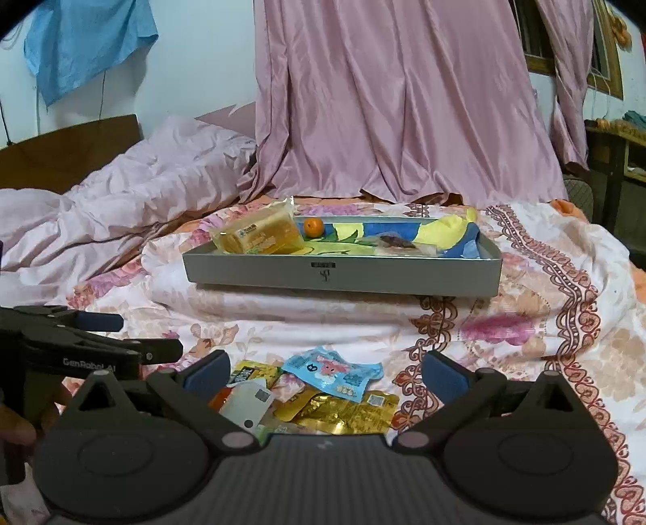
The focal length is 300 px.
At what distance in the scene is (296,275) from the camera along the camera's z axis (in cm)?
29.3

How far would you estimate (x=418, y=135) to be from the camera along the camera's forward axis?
0.827 m

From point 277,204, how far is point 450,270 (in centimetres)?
26.8

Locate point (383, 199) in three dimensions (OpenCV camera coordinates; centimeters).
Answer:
(16.3, -23.2, 82.3)

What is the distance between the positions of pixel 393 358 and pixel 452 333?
7.0 cm

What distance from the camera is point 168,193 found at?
0.732m

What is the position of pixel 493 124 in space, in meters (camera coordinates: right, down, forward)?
(0.546, -0.510, 0.768)

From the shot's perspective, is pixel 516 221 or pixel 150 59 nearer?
pixel 516 221

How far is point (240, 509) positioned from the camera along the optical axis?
36 mm

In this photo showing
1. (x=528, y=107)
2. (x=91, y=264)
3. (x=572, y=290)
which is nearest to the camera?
(x=572, y=290)

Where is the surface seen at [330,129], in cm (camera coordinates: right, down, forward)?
(1.3, -52.9, 95.4)

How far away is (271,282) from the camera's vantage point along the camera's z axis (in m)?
0.306

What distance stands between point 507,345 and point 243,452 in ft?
0.934

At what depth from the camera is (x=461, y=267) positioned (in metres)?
0.241

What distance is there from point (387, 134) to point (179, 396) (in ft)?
2.983

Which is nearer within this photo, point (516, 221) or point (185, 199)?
point (516, 221)

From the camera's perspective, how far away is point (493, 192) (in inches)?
30.98

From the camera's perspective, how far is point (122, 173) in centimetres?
79.0

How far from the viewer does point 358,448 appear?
0.174 feet

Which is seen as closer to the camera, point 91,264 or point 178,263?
point 178,263

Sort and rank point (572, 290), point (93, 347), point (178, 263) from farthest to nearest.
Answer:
point (178, 263) → point (572, 290) → point (93, 347)

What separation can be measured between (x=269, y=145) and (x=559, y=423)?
3.797 feet

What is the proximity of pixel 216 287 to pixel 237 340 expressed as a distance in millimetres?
71
